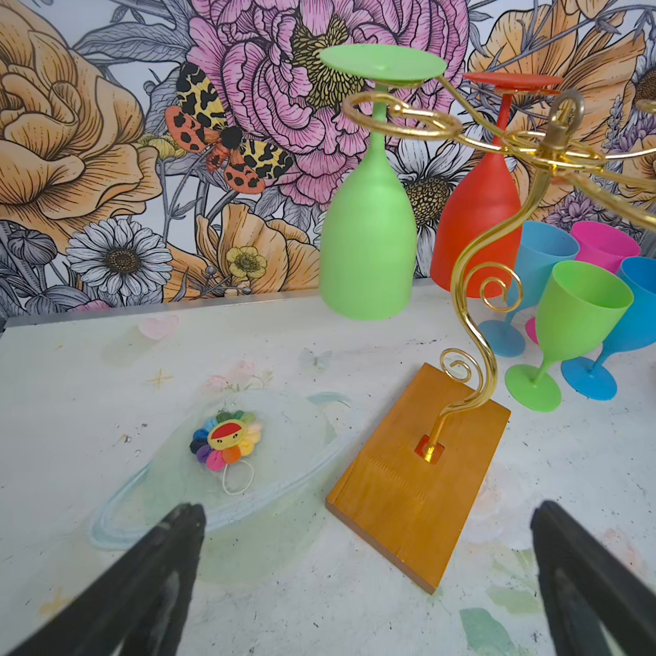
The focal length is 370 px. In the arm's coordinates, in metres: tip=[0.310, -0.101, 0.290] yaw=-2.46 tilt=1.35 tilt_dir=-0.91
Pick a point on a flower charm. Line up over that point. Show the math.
Flower charm: pixel (226, 440)
Spot straight below the gripper: below the image
Gap right in the image ≈ -0.122 m
Gap up in the image ≈ 0.184 m
Image right, in the arm's axes = (cos(yaw), sin(yaw)) = (cos(-2.46), sin(-2.46)) = (-0.777, -0.630)
Image up, in the arm's axes = (-sin(yaw), cos(yaw)) = (0.630, -0.777)
Move = gap right · image right + gap up · image up = -0.122 · (-0.777, -0.630) + 0.184 · (0.630, -0.777) = (0.211, -0.066) m
New position = tip + move = (0.310, -0.101) + (0.211, -0.066) = (0.521, -0.167) m
Length of the move = √(0.211² + (-0.066)²) = 0.221 m
Lined up before the move (within 0.02 m)? 0.221 ≥ 0.02, so no
